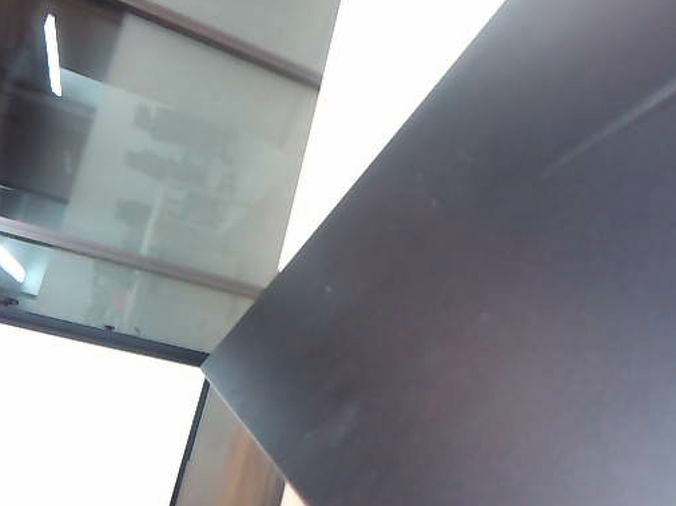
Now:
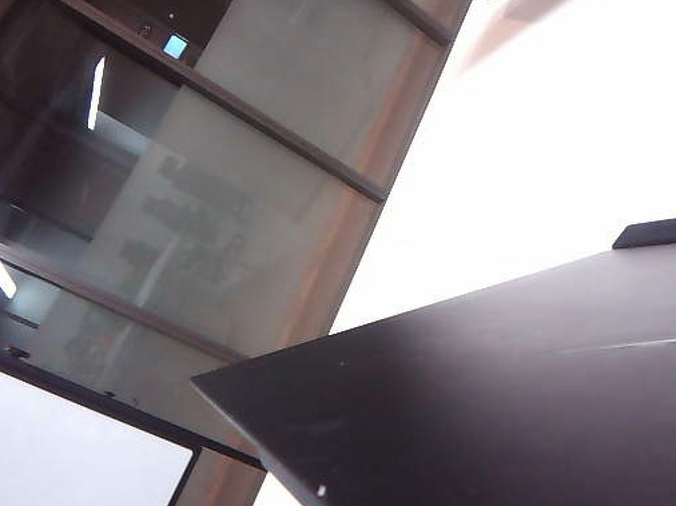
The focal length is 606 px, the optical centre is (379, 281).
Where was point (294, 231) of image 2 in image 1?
[283, 159]
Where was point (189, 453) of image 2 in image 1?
[208, 378]
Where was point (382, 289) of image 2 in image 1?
[347, 145]
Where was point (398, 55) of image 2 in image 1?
out of view
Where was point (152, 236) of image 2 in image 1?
[142, 189]
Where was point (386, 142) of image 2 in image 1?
hidden
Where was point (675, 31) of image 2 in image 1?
out of view
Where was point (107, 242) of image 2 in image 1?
[98, 203]
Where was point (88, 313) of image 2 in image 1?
[96, 276]
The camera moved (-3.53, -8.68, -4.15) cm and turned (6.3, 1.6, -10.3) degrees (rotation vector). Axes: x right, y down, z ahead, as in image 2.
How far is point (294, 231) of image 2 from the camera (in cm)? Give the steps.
Same point in image 1: (283, 159)
Lens distortion: small
Without the rotation = (283, 159) rotated by (-6.3, -1.6, 10.3) degrees = (285, 210)
Disparity in y = 210 - 231 = -21 px
Pixels from centre = 210 - 281 = -71 px
Depth = (focal length · move down - pixels from centre · move ahead) / disparity = (606 · (-8.68) - (-71) · (-4.15)) / (-21) = (-5260.08 - 294.65) / (-21) = -5554.73 / (-21) = 264.5 cm
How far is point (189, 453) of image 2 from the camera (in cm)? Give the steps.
Same point in image 1: (208, 378)
Lens distortion: small
Without the rotation = (208, 378) rotated by (-6.3, -1.6, 10.3) degrees = (165, 414)
Disparity in y = 414 - 453 = -39 px
Pixels from centre = 414 - 281 = 133 px
Depth = (focal length · move down - pixels from centre · move ahead) / disparity = (606 · (-8.68) - 133 · (-4.15)) / (-39) = (-5260.08 - (-551.95)) / (-39) = -4708.13 / (-39) = 120.7 cm
